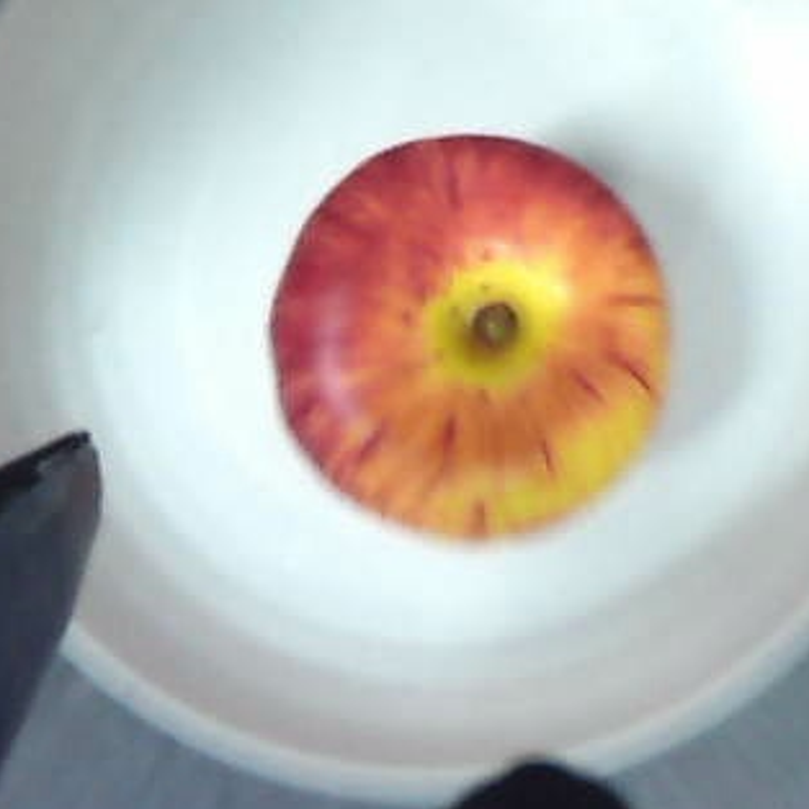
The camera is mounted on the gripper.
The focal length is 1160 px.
Q1. Is the width of the apple above 10 cm?
A1. Nope

